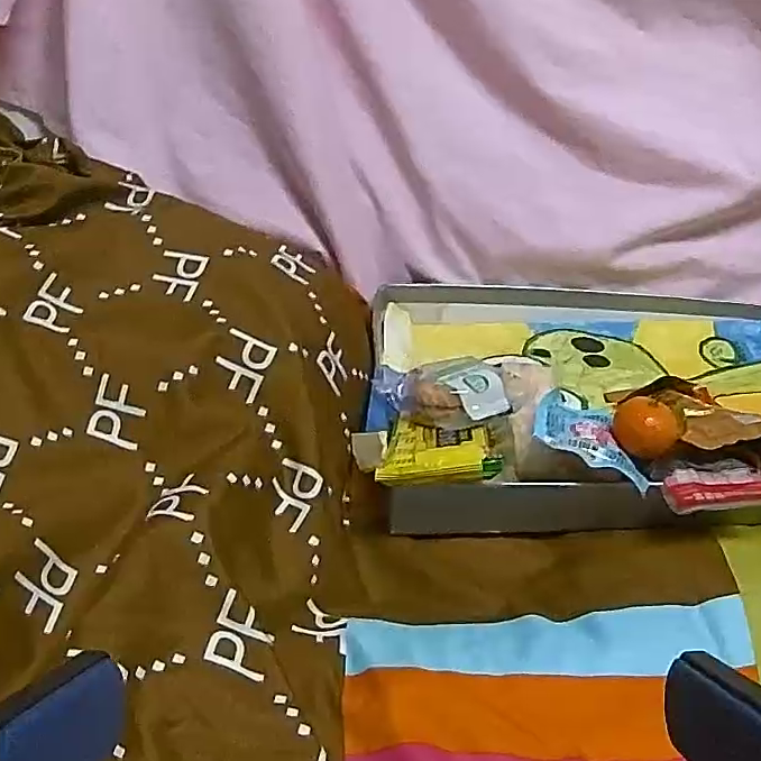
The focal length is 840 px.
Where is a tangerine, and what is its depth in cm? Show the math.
Pixel: (649, 423)
Edge pixels: (613, 415), (680, 442)
Apparent size = √((680 - 613)² + (442 - 415)²) = 72 px
Physical size ≈ 3.9 cm
Depth = focal length · physical size / apparent size = 840 · 3.9 / 72 = 45.5 cm
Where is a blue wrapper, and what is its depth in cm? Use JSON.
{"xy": [570, 429], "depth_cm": 43.2}
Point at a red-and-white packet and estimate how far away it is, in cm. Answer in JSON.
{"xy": [716, 493], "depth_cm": 40.4}
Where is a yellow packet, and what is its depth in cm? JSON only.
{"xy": [430, 457], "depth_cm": 40.3}
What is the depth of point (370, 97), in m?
0.59
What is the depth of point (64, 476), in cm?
35.4
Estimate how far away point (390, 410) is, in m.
0.46
